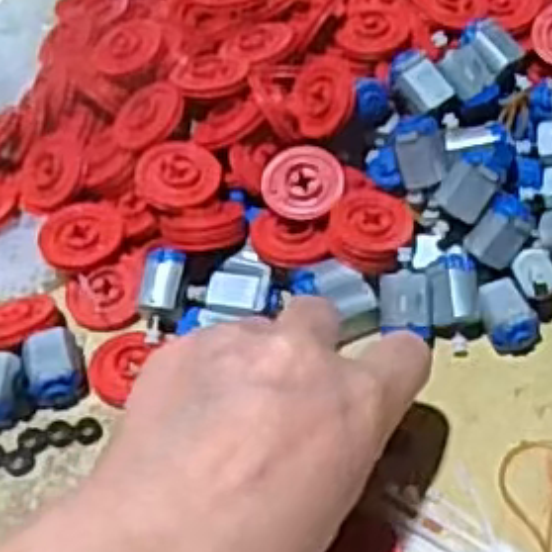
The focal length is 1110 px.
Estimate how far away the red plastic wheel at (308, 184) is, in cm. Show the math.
Edge pixels: (259, 184), (346, 184)
Real span ≈ 3.5 cm
Span in the image = 346 - 259 = 87 px
Depth = focal length · real span / span in the image = 1110 · 3.5 / 87 = 44.7 cm
